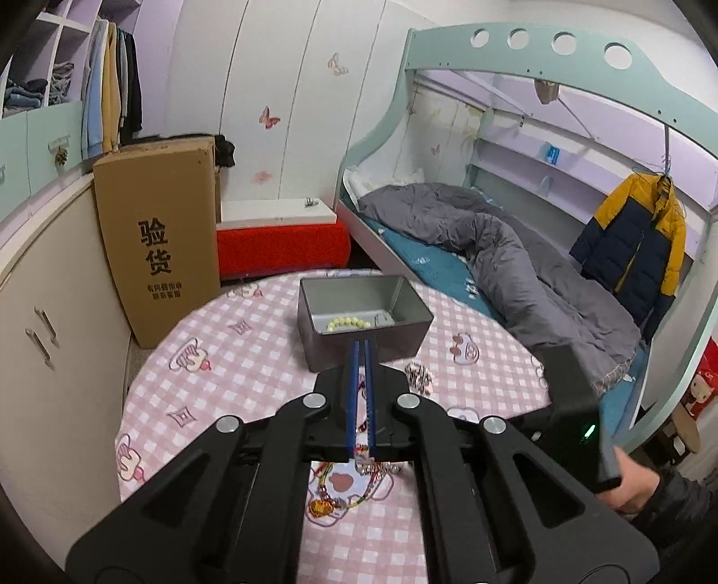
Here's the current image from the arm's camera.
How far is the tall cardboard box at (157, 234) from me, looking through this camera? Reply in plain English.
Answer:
The distance between the lens and the tall cardboard box at (157, 234) is 742 millimetres.
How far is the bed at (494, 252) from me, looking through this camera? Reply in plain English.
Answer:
The distance between the lens and the bed at (494, 252) is 1082 millimetres.
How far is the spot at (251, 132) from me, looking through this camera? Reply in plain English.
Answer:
The distance between the lens and the spot at (251, 132) is 1288 millimetres.
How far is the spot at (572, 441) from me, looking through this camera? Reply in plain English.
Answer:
The distance between the lens and the spot at (572, 441) is 103 millimetres.
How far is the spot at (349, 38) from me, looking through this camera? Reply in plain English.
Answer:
The distance between the lens and the spot at (349, 38) is 1154 millimetres.
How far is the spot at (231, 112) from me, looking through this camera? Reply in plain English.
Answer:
The distance between the lens and the spot at (231, 112) is 1167 millimetres.
